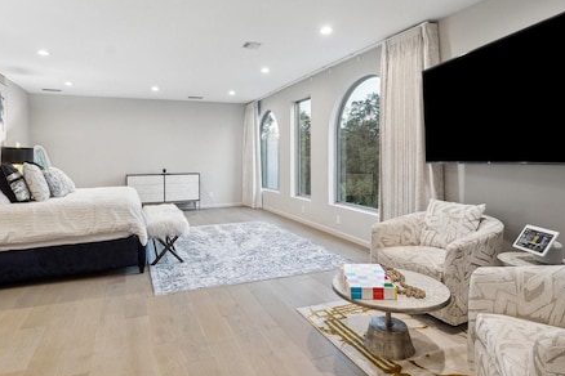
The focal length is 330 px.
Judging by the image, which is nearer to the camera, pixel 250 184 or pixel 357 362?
pixel 357 362

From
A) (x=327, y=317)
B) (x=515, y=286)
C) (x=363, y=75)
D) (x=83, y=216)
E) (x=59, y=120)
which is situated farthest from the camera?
(x=59, y=120)

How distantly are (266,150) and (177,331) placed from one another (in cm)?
547

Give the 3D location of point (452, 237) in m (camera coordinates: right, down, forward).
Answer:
(1.34, 0.38, 2.79)

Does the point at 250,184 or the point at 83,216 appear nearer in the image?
the point at 83,216

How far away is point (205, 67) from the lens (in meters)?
4.68

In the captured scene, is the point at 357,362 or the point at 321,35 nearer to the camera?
the point at 357,362

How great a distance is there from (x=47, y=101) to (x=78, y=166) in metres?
1.42

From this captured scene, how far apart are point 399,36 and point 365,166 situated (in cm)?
171

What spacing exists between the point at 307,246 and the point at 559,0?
332 centimetres

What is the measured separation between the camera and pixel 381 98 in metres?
3.81

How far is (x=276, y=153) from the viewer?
274 inches

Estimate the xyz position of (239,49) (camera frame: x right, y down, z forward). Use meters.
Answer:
(-0.54, -1.70, 3.94)

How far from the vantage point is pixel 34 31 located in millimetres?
3169

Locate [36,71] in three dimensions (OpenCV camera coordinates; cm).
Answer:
(-365, -174, 460)

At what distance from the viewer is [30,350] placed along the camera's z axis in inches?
79.9

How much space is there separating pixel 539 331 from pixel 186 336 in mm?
1916

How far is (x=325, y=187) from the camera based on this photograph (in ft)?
17.2

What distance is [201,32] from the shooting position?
3366mm

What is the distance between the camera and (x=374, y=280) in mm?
2004

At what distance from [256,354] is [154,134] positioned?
614cm

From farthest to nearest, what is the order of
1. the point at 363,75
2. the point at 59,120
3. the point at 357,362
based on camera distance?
the point at 59,120 > the point at 363,75 > the point at 357,362

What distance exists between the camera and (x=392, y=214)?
149 inches
